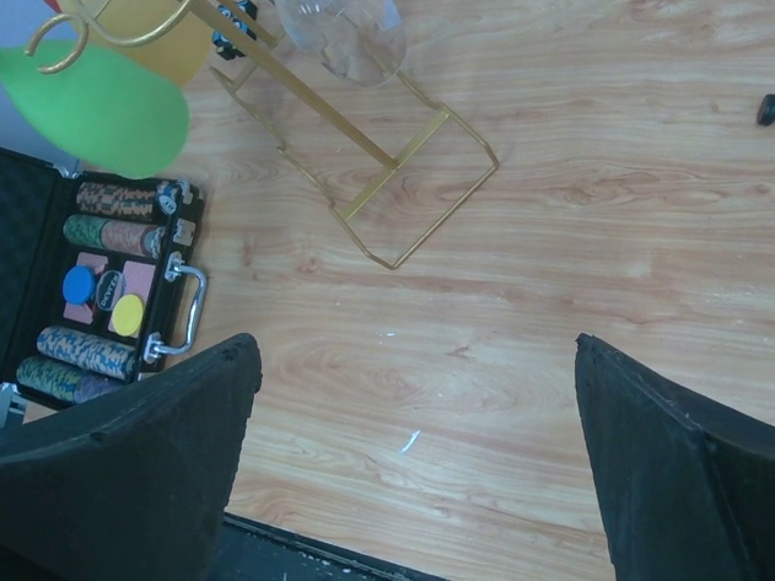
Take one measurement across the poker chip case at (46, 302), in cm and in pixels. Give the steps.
True size ≈ 29.2 cm
Endpoints: (31, 399), (66, 174)
Size in pixels = √((66 - 31)² + (399 - 174)²) = 228 px
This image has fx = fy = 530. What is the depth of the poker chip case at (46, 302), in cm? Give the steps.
Depth = focal length · true size / size in pixels = 530 · 29.2 / 228 = 67.9 cm
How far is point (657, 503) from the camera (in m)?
0.090
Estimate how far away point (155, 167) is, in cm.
39.0
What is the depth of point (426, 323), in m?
0.519
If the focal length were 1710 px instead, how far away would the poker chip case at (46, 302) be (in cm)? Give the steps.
Depth = focal length · true size / size in pixels = 1710 · 29.2 / 228 = 219.0 cm
